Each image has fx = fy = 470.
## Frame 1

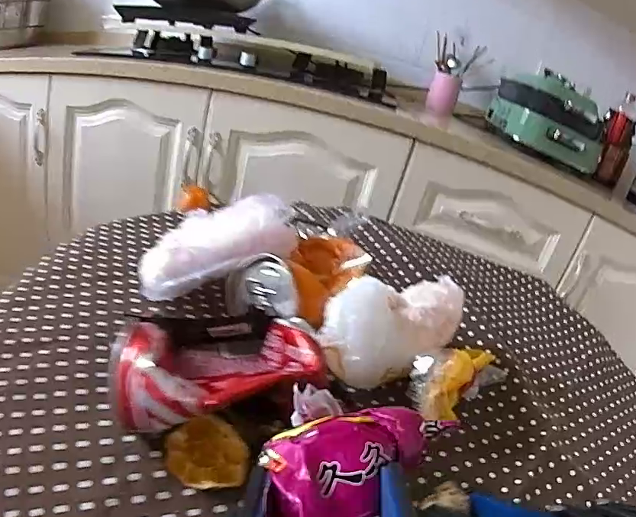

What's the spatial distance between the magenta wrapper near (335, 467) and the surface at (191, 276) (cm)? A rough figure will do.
roughly 20 centimeters
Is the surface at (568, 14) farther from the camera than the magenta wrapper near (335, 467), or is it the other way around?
It's the surface at (568, 14).
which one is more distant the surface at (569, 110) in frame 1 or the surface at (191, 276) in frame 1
Probably the surface at (569, 110) in frame 1.
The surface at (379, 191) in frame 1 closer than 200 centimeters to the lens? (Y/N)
Y.
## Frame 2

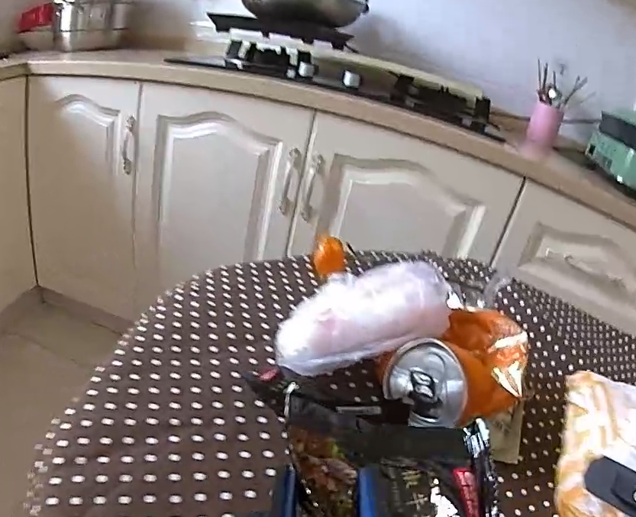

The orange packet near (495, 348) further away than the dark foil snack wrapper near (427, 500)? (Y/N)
Y.
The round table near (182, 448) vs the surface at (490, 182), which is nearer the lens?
the round table near (182, 448)
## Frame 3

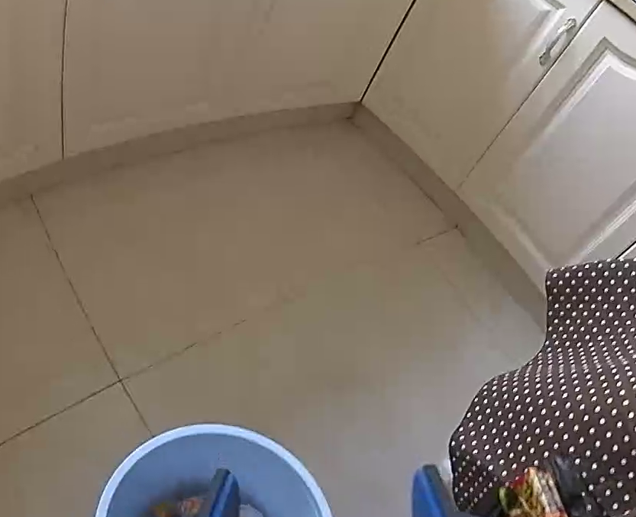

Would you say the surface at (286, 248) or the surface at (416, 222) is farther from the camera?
My answer is the surface at (416, 222).
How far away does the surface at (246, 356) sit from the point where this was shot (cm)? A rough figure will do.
About 83 centimeters.
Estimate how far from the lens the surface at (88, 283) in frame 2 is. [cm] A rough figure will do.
128 centimeters.
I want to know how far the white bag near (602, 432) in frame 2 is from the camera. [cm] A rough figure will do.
It's 20 centimeters away.
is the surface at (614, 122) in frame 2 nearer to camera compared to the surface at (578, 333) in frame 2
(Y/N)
N.
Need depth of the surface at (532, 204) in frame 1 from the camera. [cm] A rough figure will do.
I'd estimate 91 centimeters.
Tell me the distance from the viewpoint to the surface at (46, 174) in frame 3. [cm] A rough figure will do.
Depth: 87 centimeters.
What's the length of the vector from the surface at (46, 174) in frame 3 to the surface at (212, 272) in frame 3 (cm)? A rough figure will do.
My estimate is 42 centimeters.
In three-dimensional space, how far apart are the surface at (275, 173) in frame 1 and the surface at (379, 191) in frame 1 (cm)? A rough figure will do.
Straight line: 22 centimeters.
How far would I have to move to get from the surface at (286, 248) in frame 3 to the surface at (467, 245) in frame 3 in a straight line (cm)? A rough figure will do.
54 centimeters
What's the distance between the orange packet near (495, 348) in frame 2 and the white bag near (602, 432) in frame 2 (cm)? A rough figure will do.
Roughly 10 centimeters.
